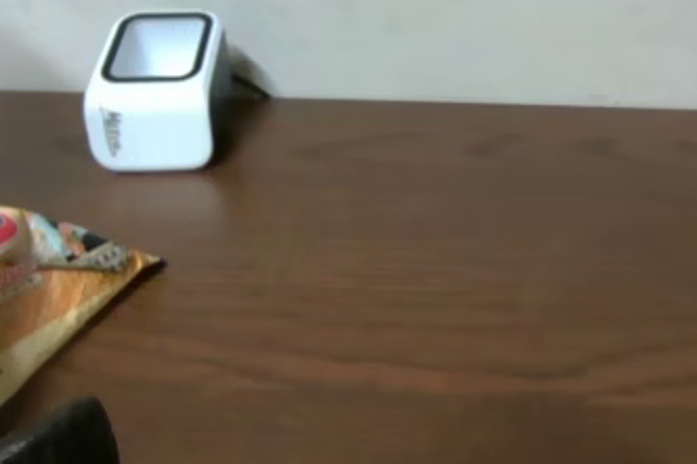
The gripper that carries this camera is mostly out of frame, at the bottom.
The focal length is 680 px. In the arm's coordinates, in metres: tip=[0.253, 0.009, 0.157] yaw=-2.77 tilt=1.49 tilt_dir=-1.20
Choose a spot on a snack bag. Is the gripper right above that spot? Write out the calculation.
Snack bag: pixel (7, 273)
Going straight down, the gripper lands: below the picture
Gap right in the picture: about -0.199 m
Gap up in the picture: about 0.184 m
Picture right, in the arm's axes = (cos(yaw), sin(yaw)) = (cos(-2.77), sin(-2.77)) = (-0.932, -0.363)
Picture up, in the arm's axes = (-sin(yaw), cos(yaw)) = (0.363, -0.932)
Move = gap right * picture right + gap up * picture up = -0.199 * (-0.932, -0.363) + 0.184 * (0.363, -0.932) = (0.252, -0.099) m
New position = tip + move = (0.253, 0.009) + (0.252, -0.099) = (0.505, -0.090) m
Length of the move = sqrt(0.252^2 + (-0.099)^2) = 0.271 m
Lined up (within 0.02 m)? 0.271 >= 0.02, so no
